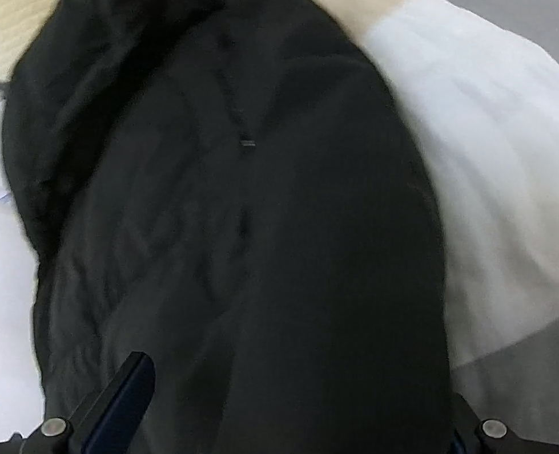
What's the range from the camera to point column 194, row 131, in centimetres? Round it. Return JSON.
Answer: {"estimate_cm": 20}
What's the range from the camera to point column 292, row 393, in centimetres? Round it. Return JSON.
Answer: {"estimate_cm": 8}
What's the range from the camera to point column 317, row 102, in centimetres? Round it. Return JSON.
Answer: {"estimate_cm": 12}
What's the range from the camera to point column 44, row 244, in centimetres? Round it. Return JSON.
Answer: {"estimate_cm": 42}
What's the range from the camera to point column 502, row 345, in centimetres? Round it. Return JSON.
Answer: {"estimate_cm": 10}
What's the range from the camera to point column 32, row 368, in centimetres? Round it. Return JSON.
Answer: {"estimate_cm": 106}
